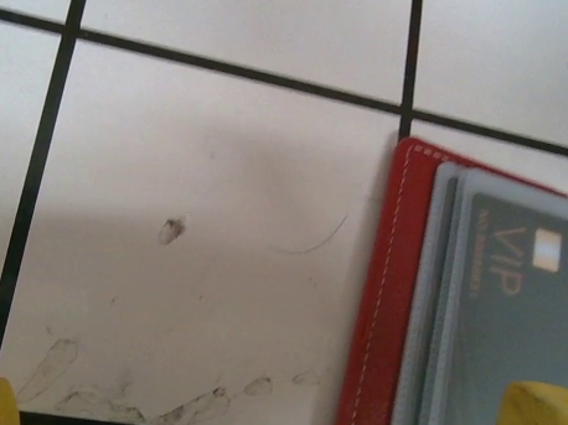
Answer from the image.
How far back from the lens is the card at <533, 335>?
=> Around 13.8 cm.
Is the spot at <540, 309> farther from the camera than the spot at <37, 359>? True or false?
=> True.
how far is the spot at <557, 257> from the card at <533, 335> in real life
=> Around 2.4 cm.
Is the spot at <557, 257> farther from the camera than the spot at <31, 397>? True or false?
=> True.
